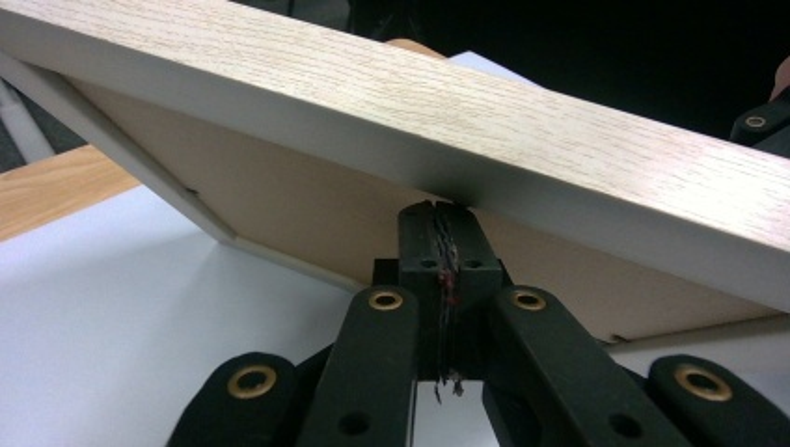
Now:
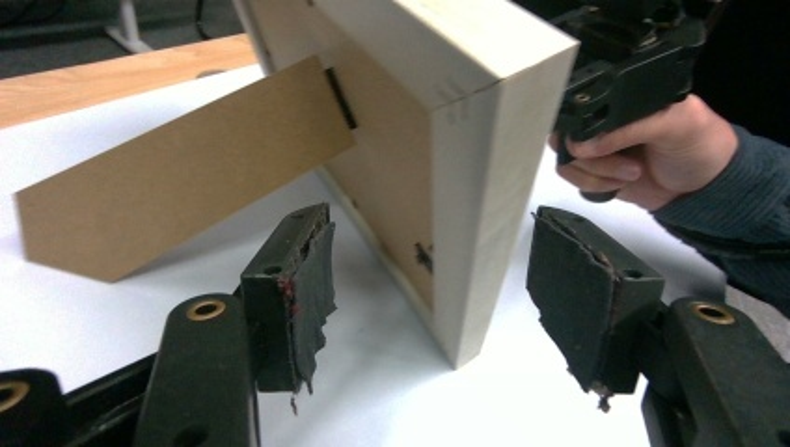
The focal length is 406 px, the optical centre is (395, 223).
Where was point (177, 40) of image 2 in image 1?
hidden
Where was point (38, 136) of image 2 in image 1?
[129, 209]
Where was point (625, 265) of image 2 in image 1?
on the gripper
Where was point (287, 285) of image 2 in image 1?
on the gripper
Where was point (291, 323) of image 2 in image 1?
on the gripper
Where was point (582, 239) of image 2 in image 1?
on the gripper
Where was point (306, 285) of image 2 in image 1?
on the gripper
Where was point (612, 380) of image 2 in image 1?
on the gripper
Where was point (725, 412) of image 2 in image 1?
on the gripper
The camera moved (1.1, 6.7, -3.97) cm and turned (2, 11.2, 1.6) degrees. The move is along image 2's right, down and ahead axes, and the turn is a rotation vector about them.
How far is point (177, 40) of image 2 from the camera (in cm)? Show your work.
Match in image 1: hidden, so can't triangulate
Depth by eye ≈ 158.2 cm
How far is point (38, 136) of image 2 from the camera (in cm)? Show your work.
Match in image 1: (129, 209)
Lens distortion: small
With the camera's turn undone = (129, 209) rotated by (-2, -11.2, -1.6) degrees = (-3, 232)
Disparity in y = 232 - 136 = 96 px
Pixels from centre = 232 - 223 = 9 px
Depth = (focal length * move down - pixels from centre * move ahead) / disparity = (406 * 6.7 - 9 * (-3.97)) / 96 = (2720.2 - (-35.73)) / 96 = 2755.93 / 96 = 28.7 cm
